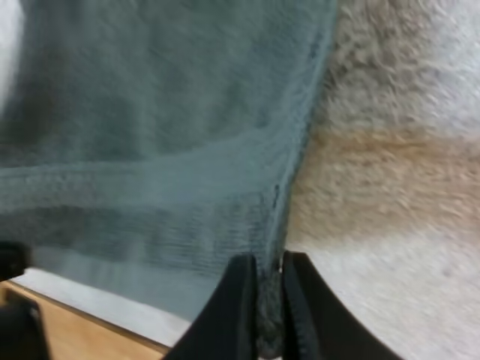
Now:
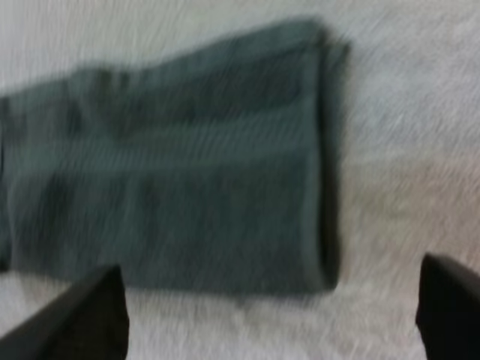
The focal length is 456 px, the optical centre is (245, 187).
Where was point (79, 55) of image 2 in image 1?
out of view
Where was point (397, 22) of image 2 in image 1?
out of view
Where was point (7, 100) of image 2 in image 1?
out of view
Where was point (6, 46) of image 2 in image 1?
out of view
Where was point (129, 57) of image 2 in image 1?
out of view
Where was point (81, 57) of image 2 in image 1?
out of view
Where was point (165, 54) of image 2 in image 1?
out of view
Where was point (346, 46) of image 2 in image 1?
out of view
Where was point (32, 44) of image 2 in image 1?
out of view
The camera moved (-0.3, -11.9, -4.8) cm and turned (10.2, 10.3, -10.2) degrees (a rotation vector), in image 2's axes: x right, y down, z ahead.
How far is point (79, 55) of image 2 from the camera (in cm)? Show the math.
Match in image 1: out of view, so can't triangulate
Depth by eye ≈ 33.9 cm
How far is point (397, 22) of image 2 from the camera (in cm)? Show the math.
Match in image 1: out of view, so can't triangulate
Depth by eye ≈ 22.3 cm
